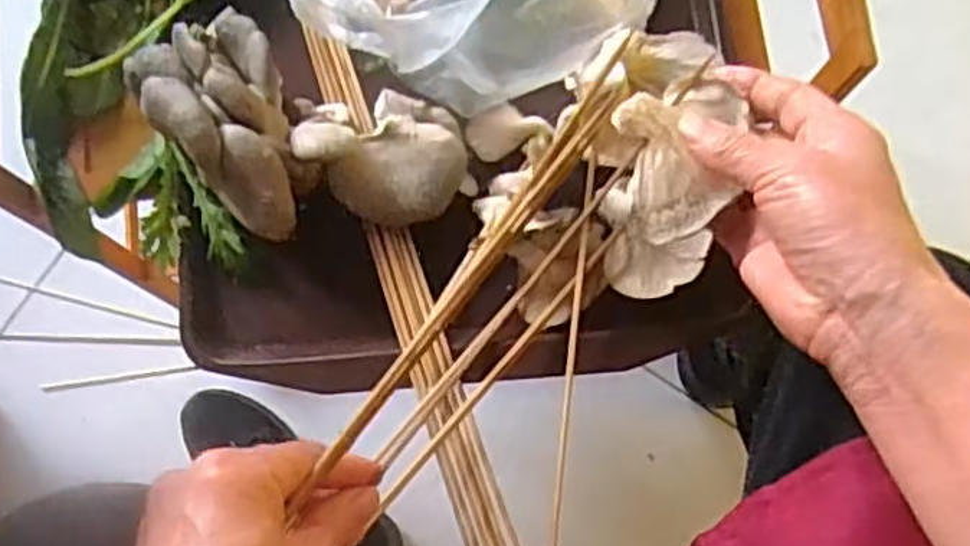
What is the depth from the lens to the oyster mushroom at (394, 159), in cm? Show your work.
Edges: (290, 151), (469, 151)
Actual span across the view ≈ 9.8 cm
Apparent span = 469 - 290 = 179 px
Focal length ≈ 900 px
Depth = focal length · actual span / apparent span = 900 · 9.8 / 179 = 49.3 cm
